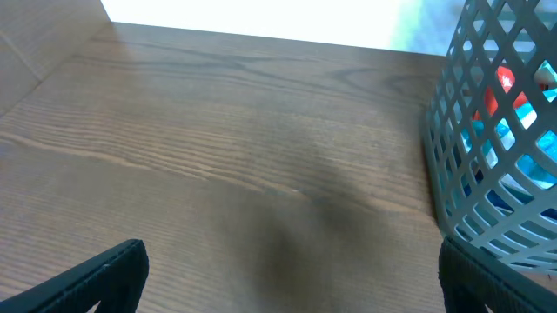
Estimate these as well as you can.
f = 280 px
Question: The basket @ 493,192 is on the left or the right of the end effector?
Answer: right

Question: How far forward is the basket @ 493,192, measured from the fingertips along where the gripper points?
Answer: about 11.8 cm

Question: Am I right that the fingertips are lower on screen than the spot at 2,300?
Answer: no

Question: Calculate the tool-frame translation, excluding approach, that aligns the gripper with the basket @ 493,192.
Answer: right 17.2 cm, down 5.2 cm

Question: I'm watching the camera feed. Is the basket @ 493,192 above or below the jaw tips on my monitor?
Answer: above

